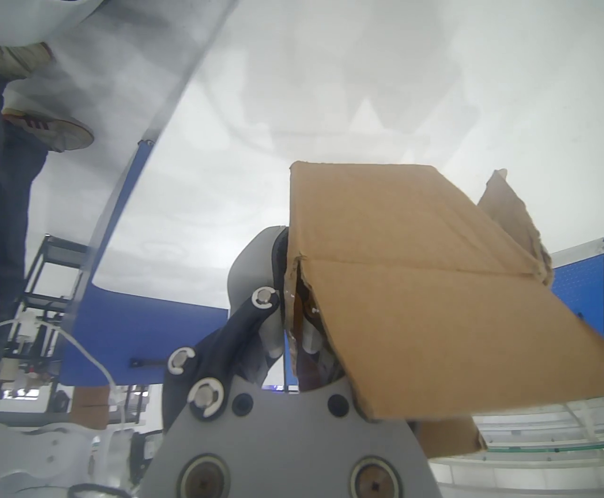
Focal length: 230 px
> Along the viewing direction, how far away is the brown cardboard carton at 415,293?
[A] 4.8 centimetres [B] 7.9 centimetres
B
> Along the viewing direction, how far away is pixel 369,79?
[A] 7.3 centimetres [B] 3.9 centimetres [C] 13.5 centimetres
C
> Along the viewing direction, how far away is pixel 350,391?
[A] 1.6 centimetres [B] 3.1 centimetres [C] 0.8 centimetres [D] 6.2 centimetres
D
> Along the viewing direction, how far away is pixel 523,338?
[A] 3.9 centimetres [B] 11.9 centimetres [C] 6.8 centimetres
C
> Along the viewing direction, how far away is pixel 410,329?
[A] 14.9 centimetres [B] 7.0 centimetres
B
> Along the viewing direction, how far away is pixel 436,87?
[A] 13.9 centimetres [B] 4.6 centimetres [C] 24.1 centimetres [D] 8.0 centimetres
A
